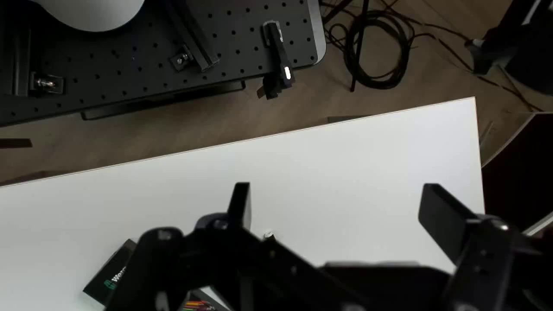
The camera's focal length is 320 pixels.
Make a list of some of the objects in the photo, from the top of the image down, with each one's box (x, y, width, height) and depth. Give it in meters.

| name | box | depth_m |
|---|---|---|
| black perforated metal board | [0, 0, 318, 126] | 0.477 |
| coiled black cable | [325, 0, 218, 111] | 1.430 |
| black clamp | [257, 21, 38, 78] | 0.511 |

